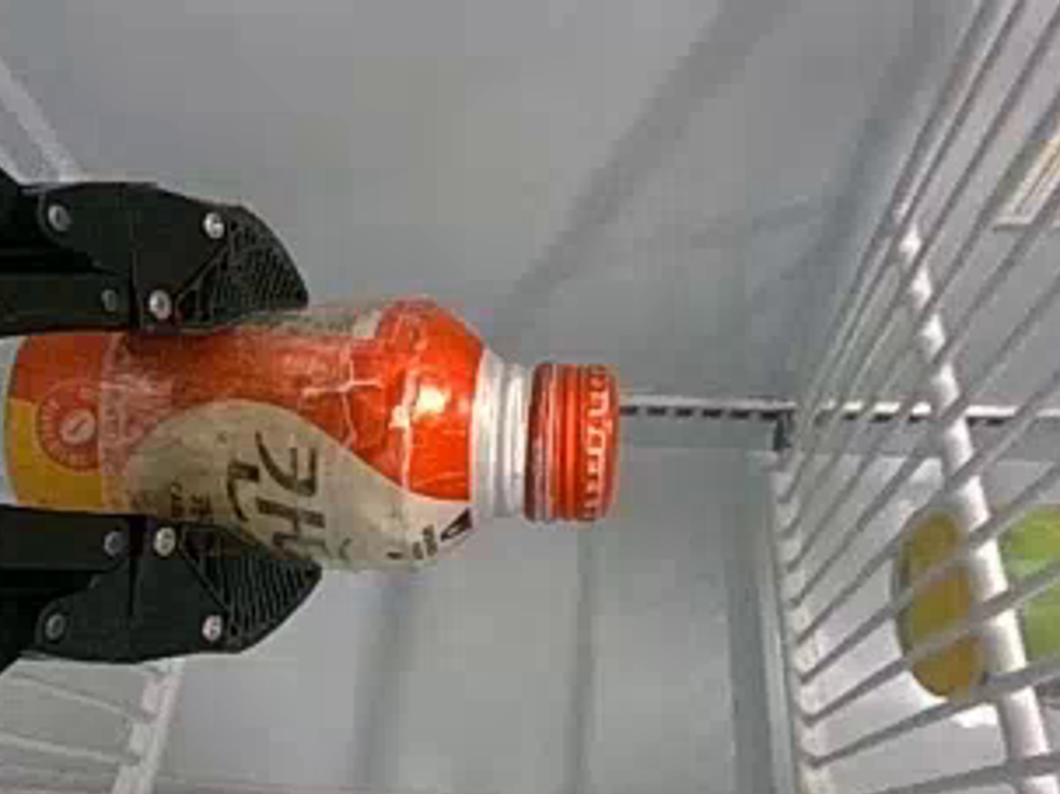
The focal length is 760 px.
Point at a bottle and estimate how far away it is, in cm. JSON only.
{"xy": [330, 428], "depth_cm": 12.6}
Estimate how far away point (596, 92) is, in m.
0.23
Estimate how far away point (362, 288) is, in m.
0.32
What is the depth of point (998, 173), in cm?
24.9
